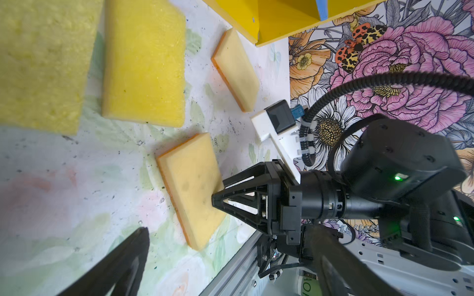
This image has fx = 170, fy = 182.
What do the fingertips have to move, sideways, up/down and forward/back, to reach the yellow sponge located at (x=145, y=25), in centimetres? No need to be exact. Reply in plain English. 7 cm to the left, 11 cm up and 11 cm forward, gripper frame.
